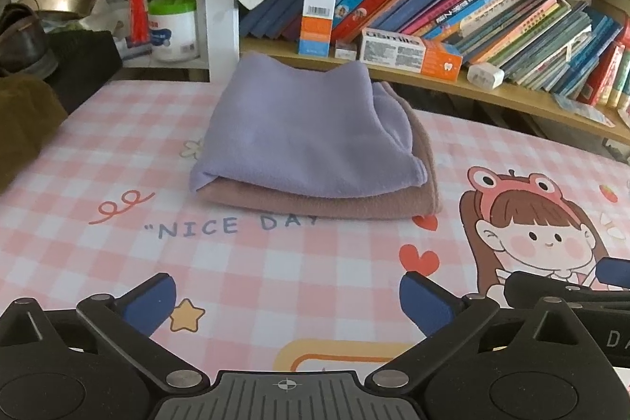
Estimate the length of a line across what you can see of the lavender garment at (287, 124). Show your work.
True size ≈ 17.2 cm
Edge pixels: (210, 121), (411, 131)
Size in the image = √((411 - 210)² + (131 - 121)²) = 201 px
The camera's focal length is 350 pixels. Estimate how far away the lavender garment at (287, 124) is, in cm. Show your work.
Distance from the camera = focal length × true size / size in the image = 350 × 17.2 / 201 = 30.0 cm
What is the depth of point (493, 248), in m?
0.265
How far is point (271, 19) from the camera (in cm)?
47.2
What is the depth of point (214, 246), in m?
0.256
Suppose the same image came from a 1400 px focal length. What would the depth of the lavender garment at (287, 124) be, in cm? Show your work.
Distance from the camera = focal length × true size / size in the image = 1400 × 17.2 / 201 = 119.8 cm
